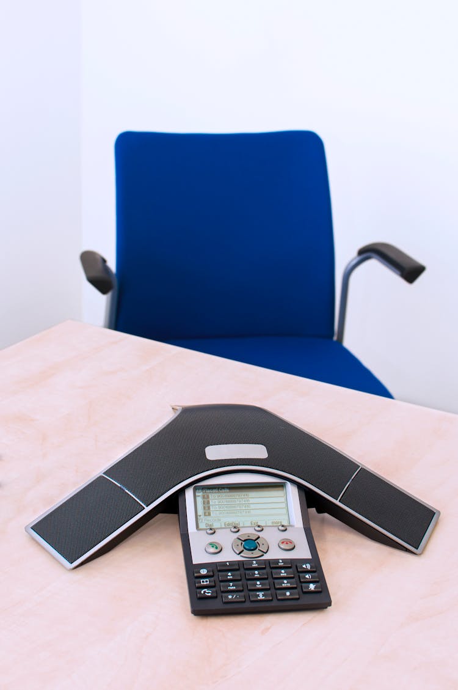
**Depth reading at the black phone body at (x=249, y=546)? (Unit: centimeters)**
89.8 cm

**From where this photo was taken, how far away is the conference phone at (x=236, y=507)? (Unit: centimeters)**
93.3 cm

**From the camera's viewpoint, is the office chair at (x=232, y=252) closer in than the speaker grille at (x=227, y=428)? Return a boolean.**
false

**depth from camera for the surface at (x=232, y=508)
(Unit: centimeters)**
93.2 cm

**The blue seat cushion at (x=293, y=359) or the phone keypad at (x=259, y=582): which one is nearer the camera?**
the phone keypad

**What depth would a depth sensor at the camera report for the surface at (x=350, y=422)? (Unit: centimeters)**
114.1 cm

**Please estimate how far the phone keypad at (x=259, y=582) lies from the conference phone at (x=236, y=507). (Unit: centimeters)**
8.6 cm

**Tell me the distance between the camera and the surface at (x=60, y=525). (Unit: centimeters)**
91.4 cm

